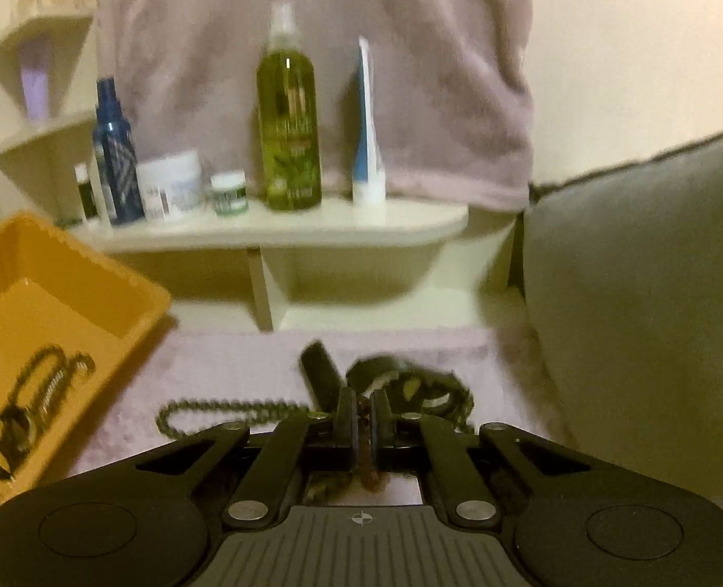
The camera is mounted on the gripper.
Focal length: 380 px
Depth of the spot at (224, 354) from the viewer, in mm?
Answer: 303
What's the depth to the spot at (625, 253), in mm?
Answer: 179
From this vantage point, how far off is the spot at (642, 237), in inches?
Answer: 6.6
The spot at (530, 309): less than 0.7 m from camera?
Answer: yes
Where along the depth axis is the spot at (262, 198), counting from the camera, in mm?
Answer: 348
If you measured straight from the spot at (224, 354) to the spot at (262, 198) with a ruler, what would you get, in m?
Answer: 0.146
